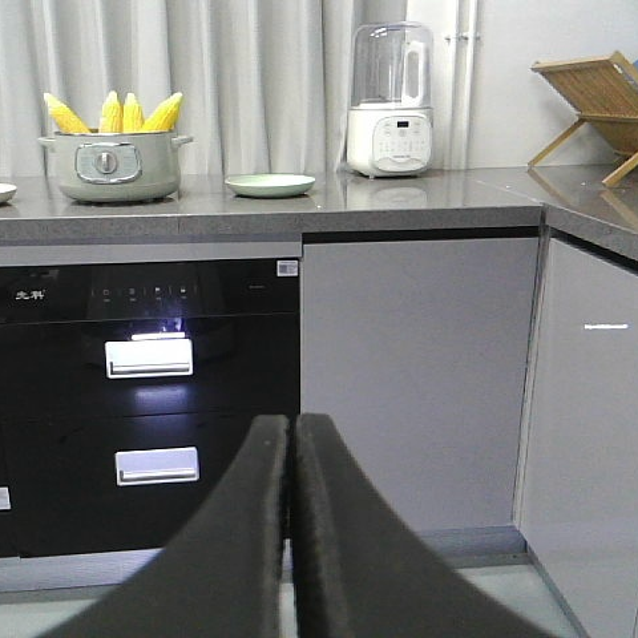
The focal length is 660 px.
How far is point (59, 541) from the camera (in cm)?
136.6
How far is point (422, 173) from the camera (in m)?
1.709
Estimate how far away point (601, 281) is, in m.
1.055
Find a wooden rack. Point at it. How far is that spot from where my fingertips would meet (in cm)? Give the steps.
Where the fingertips would meet: at (293, 464), depth ≈ 12.0 cm
Wooden rack: at (621, 114), depth ≈ 151.2 cm
Forward = object depth − fingertip depth = 151.2 − 12.0 = 139.2 cm
Right of the fingertips ≈ 74.5 cm
Down from the fingertips ≈ -45.1 cm
Total distance = √(forward² + right² + down²) = √(139.2² + 74.5² + (-45.1)²) = 164.2 cm
